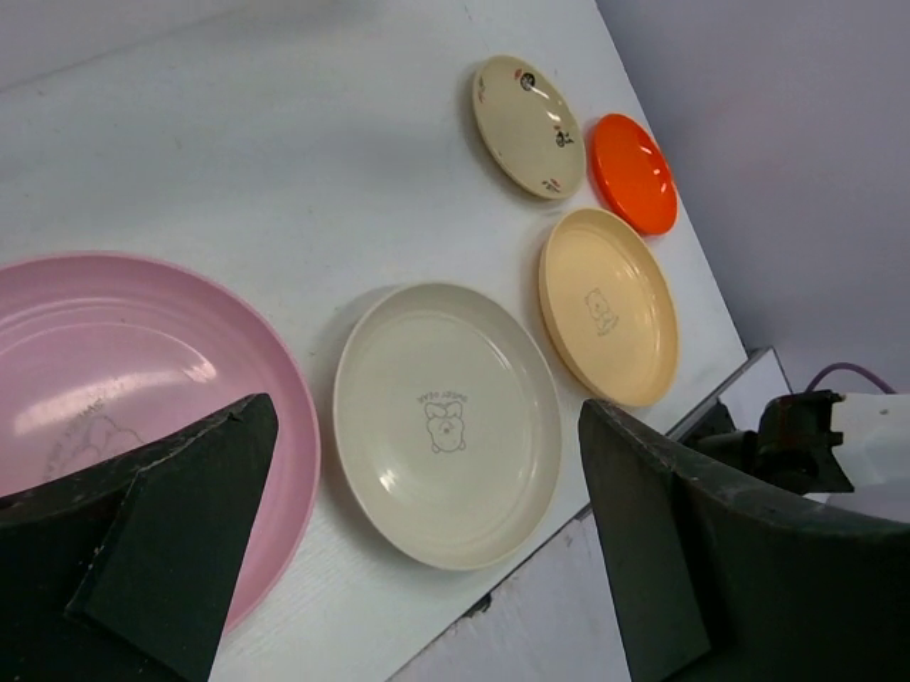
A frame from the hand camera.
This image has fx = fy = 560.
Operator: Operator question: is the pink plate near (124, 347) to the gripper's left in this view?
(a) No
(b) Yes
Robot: (b)
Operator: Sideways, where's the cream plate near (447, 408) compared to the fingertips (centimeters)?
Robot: 0.6 cm to the right
